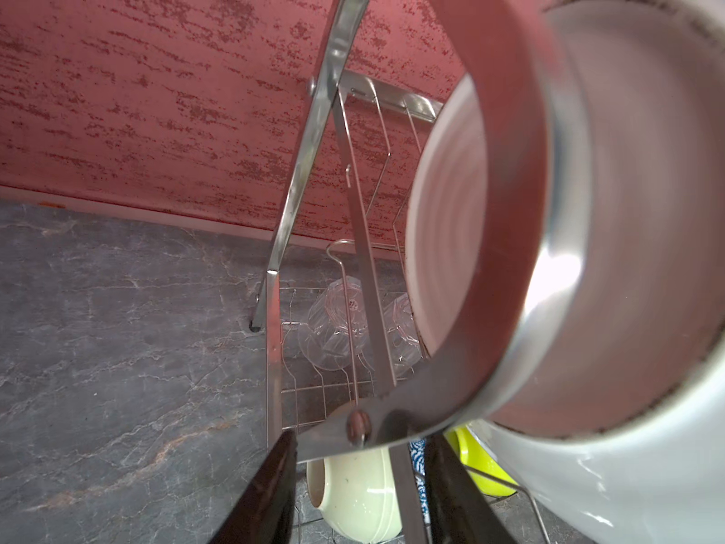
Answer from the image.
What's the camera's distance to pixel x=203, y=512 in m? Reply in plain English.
Pixel x=203, y=512 lies at roughly 0.312 m from the camera.
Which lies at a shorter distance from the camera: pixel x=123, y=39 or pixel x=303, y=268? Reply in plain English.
Of pixel x=123, y=39 and pixel x=303, y=268, the camera is closer to pixel x=123, y=39.
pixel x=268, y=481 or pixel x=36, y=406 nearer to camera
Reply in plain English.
Comparing pixel x=268, y=481 with pixel x=36, y=406, the nearer to the camera is pixel x=268, y=481.
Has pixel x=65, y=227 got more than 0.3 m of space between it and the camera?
Yes.
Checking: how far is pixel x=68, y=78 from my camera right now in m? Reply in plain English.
Looking through the camera, pixel x=68, y=78 is about 0.300 m away.
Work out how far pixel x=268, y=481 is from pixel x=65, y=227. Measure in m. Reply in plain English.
The distance from pixel x=268, y=481 to pixel x=65, y=227 is 0.480 m.
